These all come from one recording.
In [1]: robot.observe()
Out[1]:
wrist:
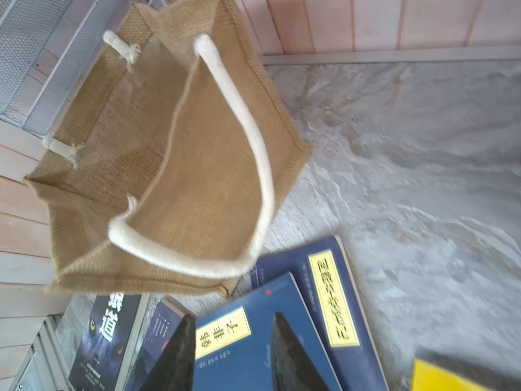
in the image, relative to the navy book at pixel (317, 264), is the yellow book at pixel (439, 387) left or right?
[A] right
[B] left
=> [A]
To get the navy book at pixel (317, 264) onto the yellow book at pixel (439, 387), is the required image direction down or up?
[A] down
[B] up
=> [A]
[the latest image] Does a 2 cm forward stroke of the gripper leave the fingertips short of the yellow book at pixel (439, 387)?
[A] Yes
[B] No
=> [A]
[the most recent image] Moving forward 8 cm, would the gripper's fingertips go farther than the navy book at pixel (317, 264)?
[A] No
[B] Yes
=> [A]
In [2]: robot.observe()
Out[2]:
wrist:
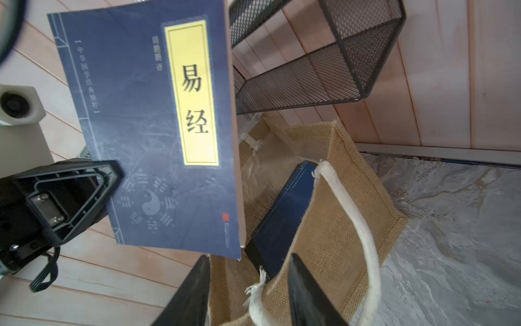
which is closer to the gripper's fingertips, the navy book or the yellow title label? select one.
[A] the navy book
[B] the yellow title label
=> [B]
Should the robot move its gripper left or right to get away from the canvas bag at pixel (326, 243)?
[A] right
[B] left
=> [B]
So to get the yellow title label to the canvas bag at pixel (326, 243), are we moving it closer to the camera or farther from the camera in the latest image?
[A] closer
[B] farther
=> [B]
